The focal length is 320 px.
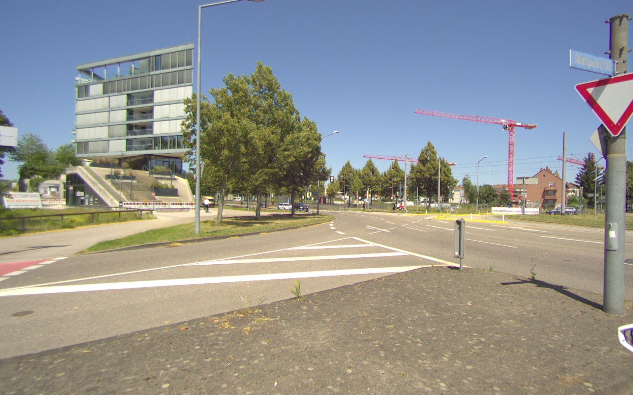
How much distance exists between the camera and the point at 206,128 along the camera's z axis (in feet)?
61.6

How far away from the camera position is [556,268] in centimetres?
725

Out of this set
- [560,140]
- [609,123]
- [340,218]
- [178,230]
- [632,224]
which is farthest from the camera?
[560,140]

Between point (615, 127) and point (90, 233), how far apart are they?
16211mm

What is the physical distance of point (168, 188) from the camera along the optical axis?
5078 cm

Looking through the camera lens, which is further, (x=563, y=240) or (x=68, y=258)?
(x=563, y=240)

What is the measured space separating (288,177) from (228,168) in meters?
11.4

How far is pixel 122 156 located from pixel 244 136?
6322 cm

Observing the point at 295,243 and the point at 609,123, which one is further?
the point at 295,243

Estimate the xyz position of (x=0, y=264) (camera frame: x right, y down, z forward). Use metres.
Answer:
(-7.01, 1.37, 7.14)

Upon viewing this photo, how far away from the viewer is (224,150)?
17219mm

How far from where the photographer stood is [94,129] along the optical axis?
6809 centimetres

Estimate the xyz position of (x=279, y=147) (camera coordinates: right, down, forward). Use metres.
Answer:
(-3.53, -4.57, 29.29)

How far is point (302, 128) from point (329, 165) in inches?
266

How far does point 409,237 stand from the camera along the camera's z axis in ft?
41.5

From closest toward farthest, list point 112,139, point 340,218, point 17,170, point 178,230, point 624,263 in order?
point 624,263 → point 178,230 → point 340,218 → point 112,139 → point 17,170

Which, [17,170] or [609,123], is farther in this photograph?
[17,170]

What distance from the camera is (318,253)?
9023 mm

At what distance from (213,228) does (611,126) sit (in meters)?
14.5

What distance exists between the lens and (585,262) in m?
7.88

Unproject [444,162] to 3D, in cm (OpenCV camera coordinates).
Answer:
(2794, -798, 7196)

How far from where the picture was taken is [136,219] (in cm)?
2060

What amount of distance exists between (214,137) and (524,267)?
18.7 meters
